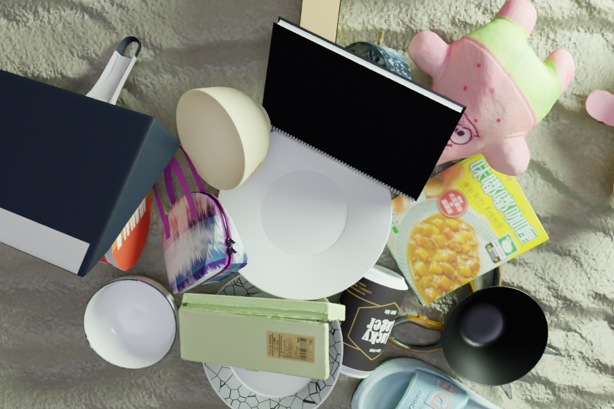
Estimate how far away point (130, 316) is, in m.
0.76
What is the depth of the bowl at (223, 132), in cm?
72.8
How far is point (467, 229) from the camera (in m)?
0.75
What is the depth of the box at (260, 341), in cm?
75.0
